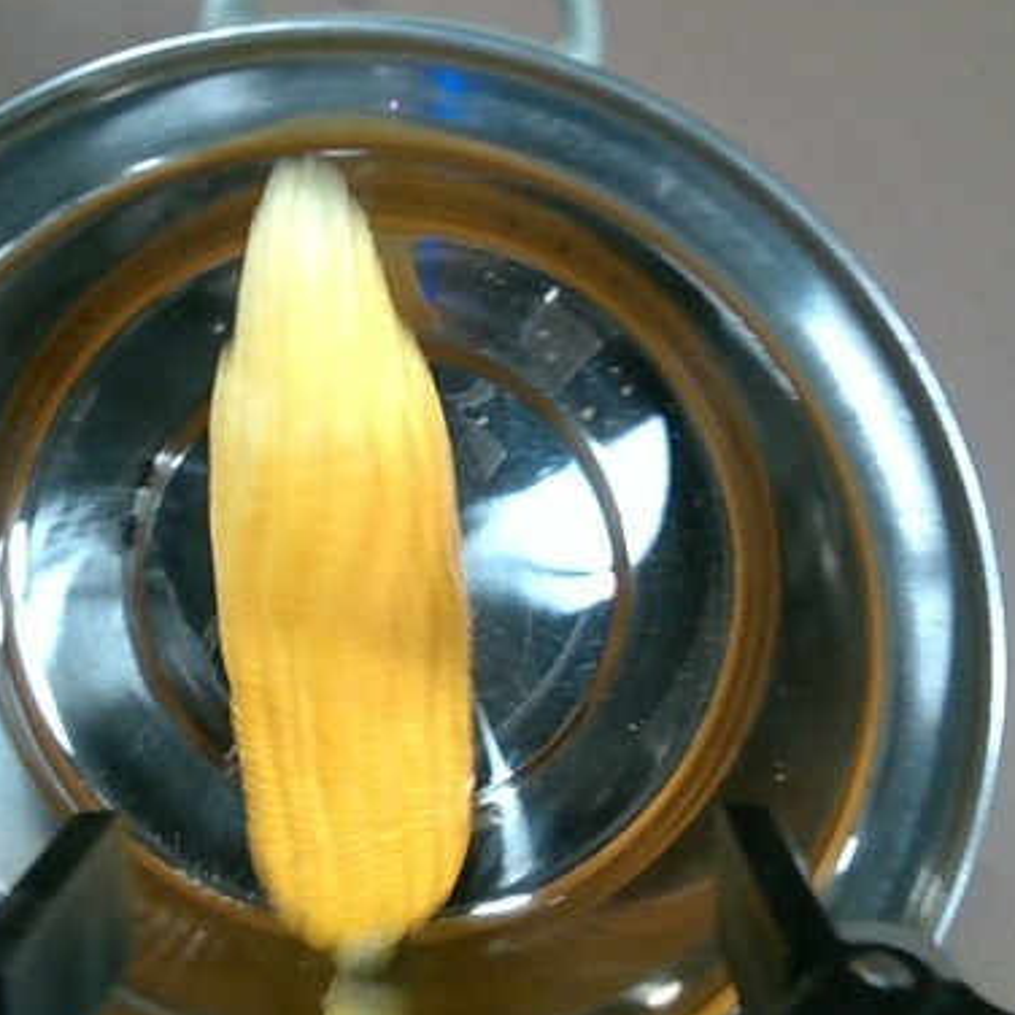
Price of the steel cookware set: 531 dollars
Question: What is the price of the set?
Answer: 531 dollars

Question: Please work out how wide the corn seen at x=344, y=606 is. I need it in inches. No need to be exact.
Answer: Roughly 2 inches.

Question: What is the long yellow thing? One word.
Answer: Corn

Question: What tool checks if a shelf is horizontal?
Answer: A spirit level

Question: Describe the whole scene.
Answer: A yellow ear of corn, paler at its tip, is seen from above against a shiny round metal pan. The pan reflects light and orange tones and rests on a plain brownish-grey surface. Two black gripper jaws reach in from the bottom corners.

Question: How long is the corn seen at x=344, y=606? I need it in inches. No need to be exact.
Answer: Approximately 6 inches.

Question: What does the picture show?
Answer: A yellow ear of corn over a shiny round metal pan, with black gripper jaws at the bottom edge.

